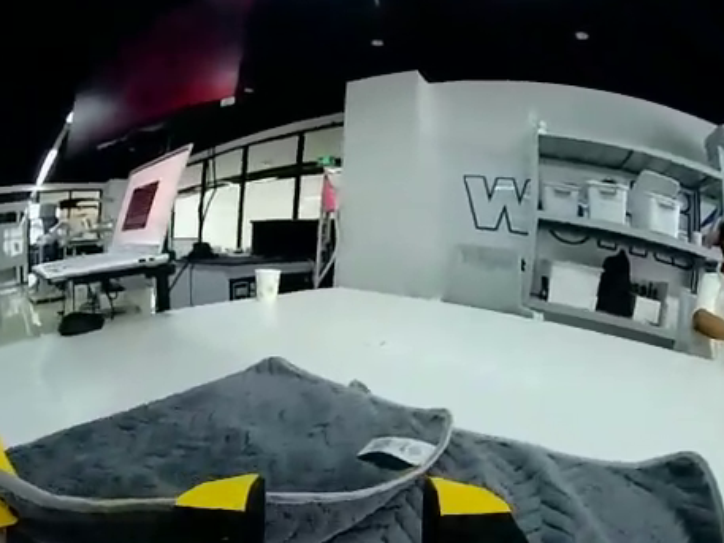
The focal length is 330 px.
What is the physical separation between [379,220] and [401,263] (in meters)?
0.403

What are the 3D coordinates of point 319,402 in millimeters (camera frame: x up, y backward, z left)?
(-122, -292, 39)

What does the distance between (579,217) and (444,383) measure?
190.4cm

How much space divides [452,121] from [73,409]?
3107mm

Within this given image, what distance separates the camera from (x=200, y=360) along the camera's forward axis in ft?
1.290

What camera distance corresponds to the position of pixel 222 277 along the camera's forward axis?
2.207 metres

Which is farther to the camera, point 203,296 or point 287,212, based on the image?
point 287,212

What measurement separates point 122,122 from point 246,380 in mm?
694

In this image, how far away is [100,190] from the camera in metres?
4.543

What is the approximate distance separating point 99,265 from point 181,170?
258mm

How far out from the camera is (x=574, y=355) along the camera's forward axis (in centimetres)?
56.1

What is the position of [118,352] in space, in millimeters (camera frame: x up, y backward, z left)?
(-103, -381, 354)

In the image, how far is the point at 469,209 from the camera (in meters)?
2.694

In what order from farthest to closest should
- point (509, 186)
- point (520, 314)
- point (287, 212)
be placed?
point (287, 212)
point (509, 186)
point (520, 314)

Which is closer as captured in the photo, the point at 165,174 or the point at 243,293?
the point at 165,174

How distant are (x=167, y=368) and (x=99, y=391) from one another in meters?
0.101

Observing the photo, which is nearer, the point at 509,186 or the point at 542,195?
the point at 542,195

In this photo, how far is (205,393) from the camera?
0.931 ft

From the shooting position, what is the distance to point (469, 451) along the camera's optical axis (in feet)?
0.762

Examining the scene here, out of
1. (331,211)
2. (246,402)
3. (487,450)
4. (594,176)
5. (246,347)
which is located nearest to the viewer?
(487,450)

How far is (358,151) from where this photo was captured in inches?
111.96

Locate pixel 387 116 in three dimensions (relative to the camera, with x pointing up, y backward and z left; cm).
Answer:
(137.8, -272.1, -23.7)

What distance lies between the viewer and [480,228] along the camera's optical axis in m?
2.660
